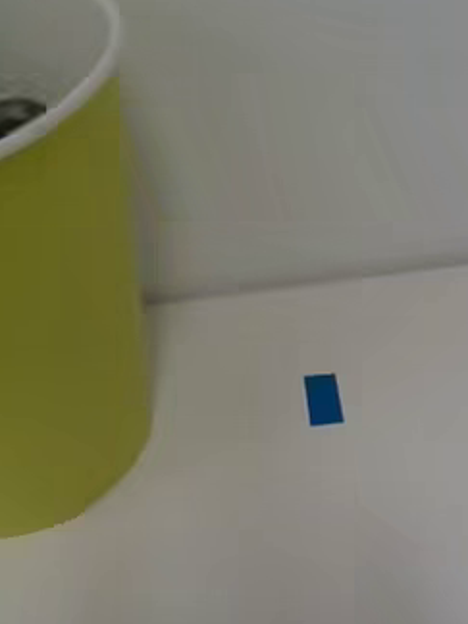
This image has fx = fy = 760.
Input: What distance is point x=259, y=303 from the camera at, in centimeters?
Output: 51.8 centimeters
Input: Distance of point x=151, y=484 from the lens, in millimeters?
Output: 416 millimeters
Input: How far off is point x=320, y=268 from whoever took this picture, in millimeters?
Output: 526 millimeters
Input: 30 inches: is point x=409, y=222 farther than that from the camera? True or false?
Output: false
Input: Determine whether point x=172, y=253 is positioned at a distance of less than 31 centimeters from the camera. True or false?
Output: false
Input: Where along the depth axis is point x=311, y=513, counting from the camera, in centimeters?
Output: 39.5 centimeters
